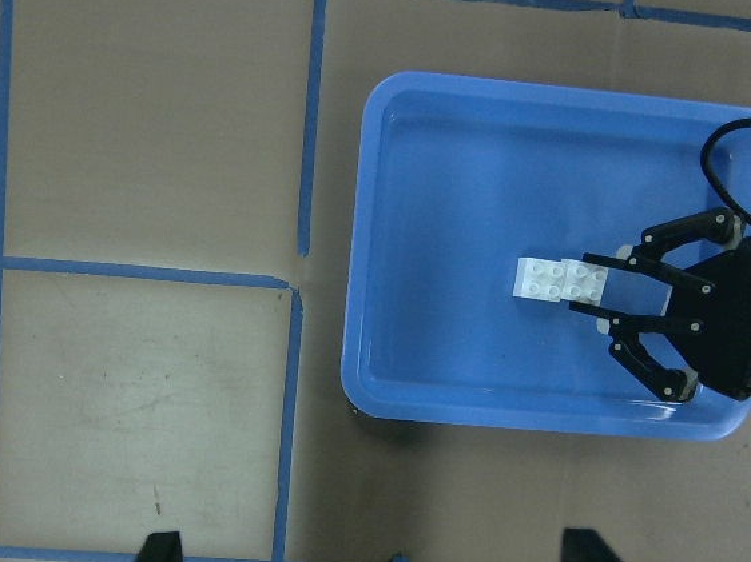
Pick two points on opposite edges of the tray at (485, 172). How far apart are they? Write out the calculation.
Physical size ~ 26.4 cm
Edges: (542, 429), (570, 88)
Apparent size = sqrt((570 - 542)**2 + (429 - 88)**2) = 342 px
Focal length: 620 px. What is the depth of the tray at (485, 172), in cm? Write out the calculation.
Distance from the camera = focal length * physical size / apparent size = 620 * 26.4 / 342 = 47.9 cm
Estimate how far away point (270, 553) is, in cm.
52.4
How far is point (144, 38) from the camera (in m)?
0.483
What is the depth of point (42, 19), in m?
0.478
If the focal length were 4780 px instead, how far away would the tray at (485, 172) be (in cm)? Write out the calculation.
Distance from the camera = focal length * physical size / apparent size = 4780 * 26.4 / 342 = 369.0 cm
